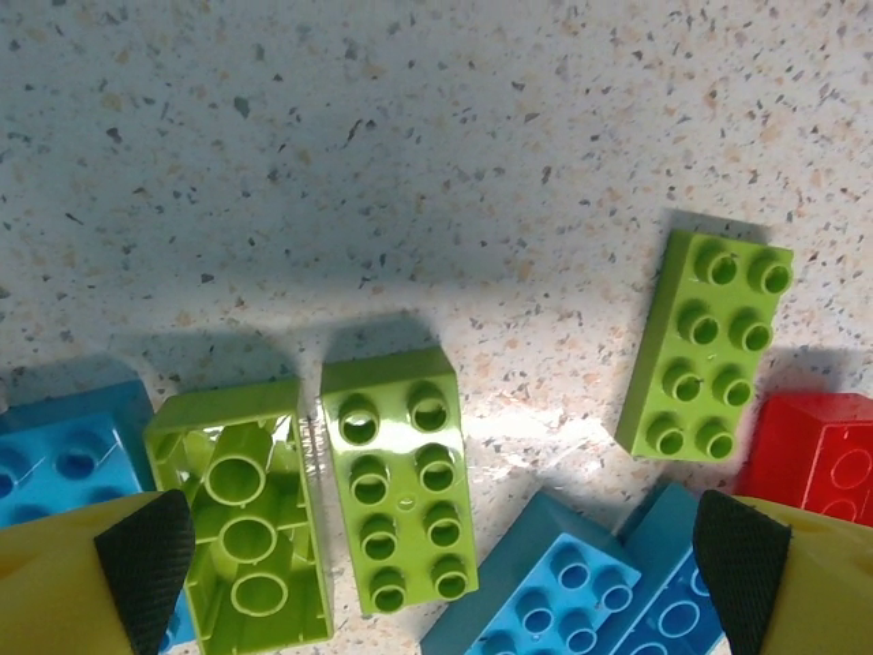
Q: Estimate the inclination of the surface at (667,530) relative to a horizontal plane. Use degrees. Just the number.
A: 88
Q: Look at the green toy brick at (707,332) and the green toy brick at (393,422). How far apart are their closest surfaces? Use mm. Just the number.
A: 48
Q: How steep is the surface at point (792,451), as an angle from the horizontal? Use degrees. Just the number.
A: 89
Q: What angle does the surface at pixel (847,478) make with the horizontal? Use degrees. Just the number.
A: 3
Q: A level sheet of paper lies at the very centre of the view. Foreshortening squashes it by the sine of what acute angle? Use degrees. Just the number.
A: 71
